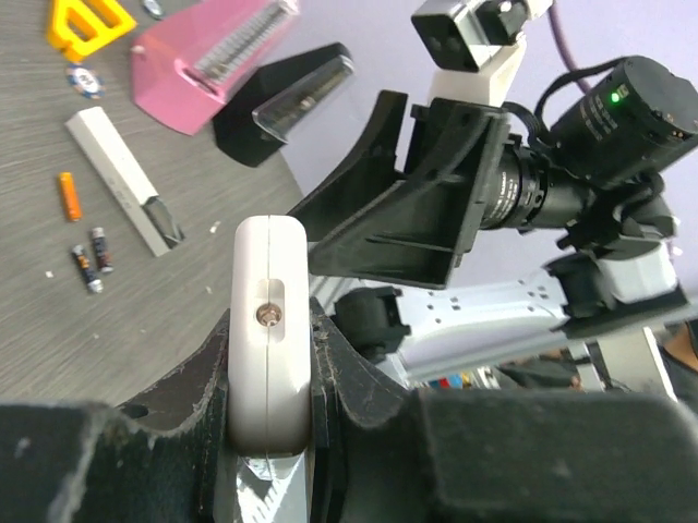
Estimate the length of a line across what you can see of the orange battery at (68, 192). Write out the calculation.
True span ~ 4.5 cm
Edges: (64, 172), (75, 221)
Span in pixels = sqrt((75 - 64)**2 + (221 - 172)**2) = 50 px
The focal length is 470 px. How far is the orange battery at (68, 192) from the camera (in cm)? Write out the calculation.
Depth = focal length * true span / span in pixels = 470 * 4.5 / 50 = 42.3 cm
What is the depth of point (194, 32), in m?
0.512
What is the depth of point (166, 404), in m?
0.076
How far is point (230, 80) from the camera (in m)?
0.550
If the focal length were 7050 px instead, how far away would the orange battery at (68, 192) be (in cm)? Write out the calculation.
Depth = focal length * true span / span in pixels = 7050 * 4.5 / 50 = 634.5 cm
